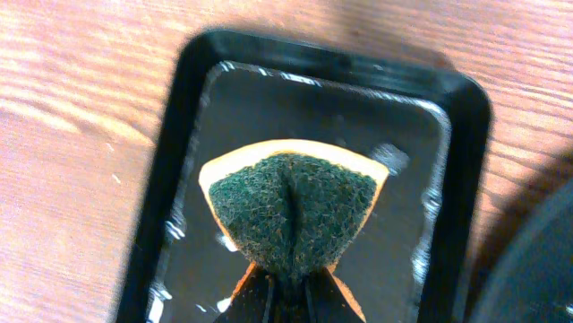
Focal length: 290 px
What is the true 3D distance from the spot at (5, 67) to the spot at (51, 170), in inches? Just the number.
3.5

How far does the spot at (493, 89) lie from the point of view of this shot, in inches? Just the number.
8.0

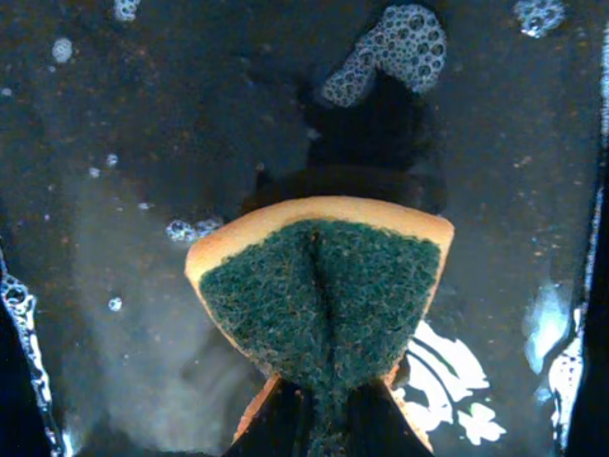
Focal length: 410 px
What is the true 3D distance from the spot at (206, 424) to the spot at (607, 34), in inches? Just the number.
6.3

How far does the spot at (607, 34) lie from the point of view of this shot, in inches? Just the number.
3.7

